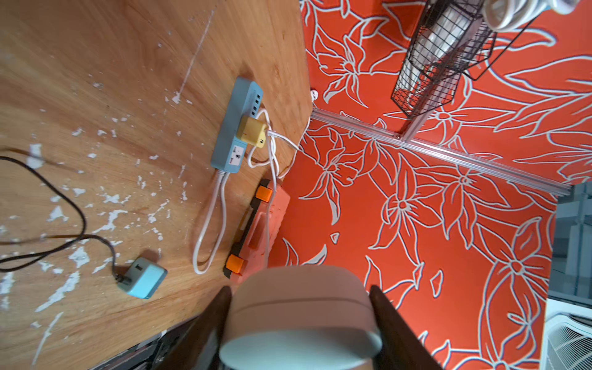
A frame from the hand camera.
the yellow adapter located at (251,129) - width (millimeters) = 49
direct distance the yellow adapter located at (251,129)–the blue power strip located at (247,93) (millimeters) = 60
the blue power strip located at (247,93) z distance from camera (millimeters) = 361
